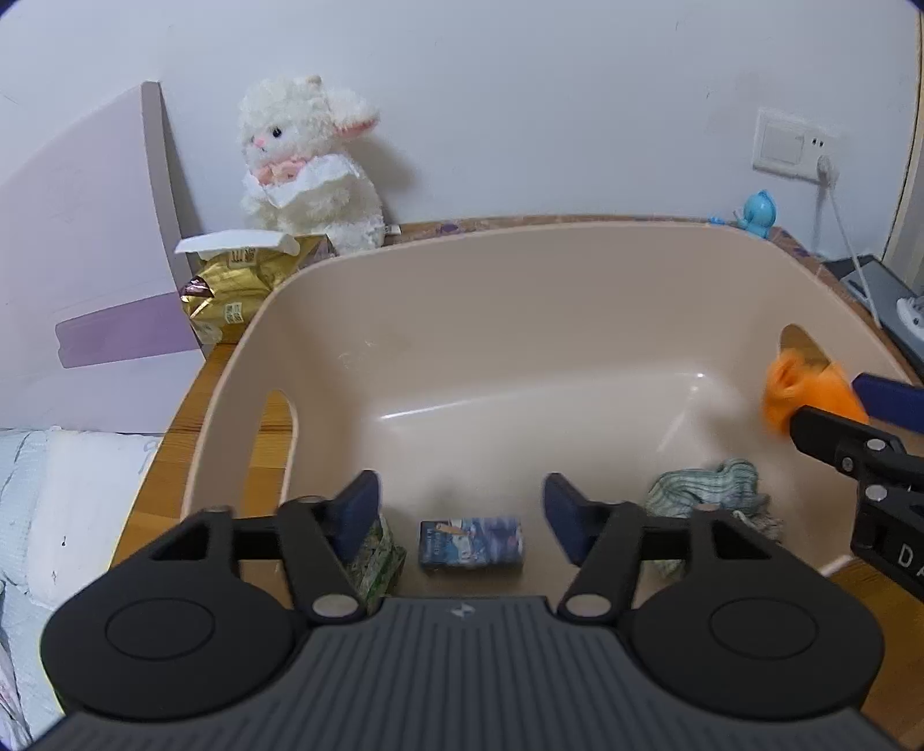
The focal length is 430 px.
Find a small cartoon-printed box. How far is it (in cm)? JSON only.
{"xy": [471, 545], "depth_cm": 19.0}
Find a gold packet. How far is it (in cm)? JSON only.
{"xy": [242, 283], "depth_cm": 35.2}
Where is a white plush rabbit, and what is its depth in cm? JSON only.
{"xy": [306, 167], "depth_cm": 36.6}
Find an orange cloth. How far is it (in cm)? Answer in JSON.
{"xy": [803, 393], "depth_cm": 12.7}
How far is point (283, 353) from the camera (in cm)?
20.6
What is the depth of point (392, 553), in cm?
18.9
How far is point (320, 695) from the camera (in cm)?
4.0
